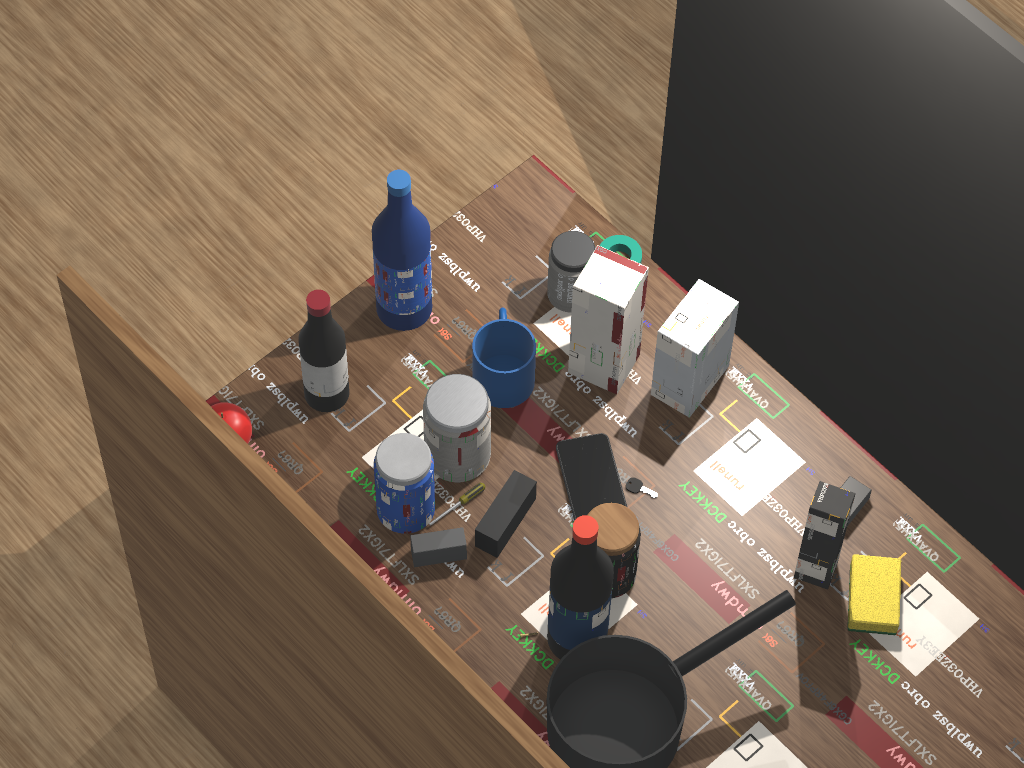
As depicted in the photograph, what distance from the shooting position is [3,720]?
13.373 ft

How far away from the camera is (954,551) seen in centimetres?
346.2

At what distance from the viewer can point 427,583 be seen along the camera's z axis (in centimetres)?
343.0

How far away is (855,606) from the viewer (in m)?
3.39

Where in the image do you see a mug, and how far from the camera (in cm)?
(504, 361), 359.5 cm

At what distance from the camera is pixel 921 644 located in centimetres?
339.5

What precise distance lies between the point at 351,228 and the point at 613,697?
55.69 inches

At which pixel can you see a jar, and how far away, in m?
(458, 427), 3.383 m

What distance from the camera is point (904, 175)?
361.2cm

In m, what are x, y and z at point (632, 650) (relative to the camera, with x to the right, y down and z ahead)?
(0.148, 0.328, 3.314)

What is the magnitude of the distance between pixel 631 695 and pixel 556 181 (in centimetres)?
78.5

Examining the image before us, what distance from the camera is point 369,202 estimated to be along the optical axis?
456.6cm

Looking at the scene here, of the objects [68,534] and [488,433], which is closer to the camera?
[488,433]

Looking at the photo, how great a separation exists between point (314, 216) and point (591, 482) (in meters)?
1.21

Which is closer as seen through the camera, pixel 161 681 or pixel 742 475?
pixel 742 475

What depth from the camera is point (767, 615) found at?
3284 mm

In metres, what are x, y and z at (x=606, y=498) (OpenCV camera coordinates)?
(0.122, 0.148, 3.486)

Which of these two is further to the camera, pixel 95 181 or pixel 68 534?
pixel 95 181

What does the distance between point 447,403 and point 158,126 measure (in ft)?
4.69
